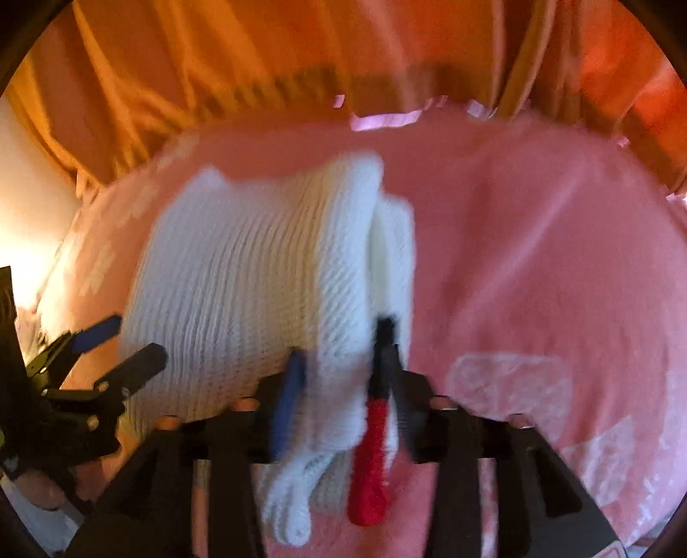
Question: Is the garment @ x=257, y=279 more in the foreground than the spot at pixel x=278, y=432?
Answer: no

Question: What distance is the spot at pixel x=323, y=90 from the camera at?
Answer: 35.5 cm

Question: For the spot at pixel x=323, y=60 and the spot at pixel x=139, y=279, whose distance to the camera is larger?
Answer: the spot at pixel x=323, y=60

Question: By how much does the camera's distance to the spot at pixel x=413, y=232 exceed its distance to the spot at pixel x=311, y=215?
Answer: 7.1 cm

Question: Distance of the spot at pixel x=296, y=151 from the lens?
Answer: 31.4 cm

